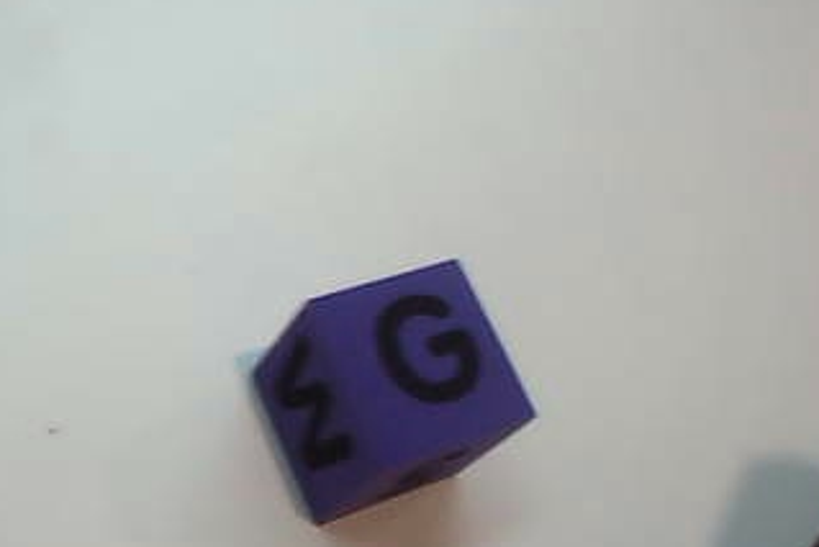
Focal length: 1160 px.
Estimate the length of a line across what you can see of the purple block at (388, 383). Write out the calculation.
True size ≈ 7.0 cm
Opposite edges: (275, 432), (497, 337)
Size in pixels = √((497 - 275)² + (432 - 337)²) = 241 px
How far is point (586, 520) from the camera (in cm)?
36.0
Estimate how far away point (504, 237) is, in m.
0.405
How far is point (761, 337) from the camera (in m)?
0.416
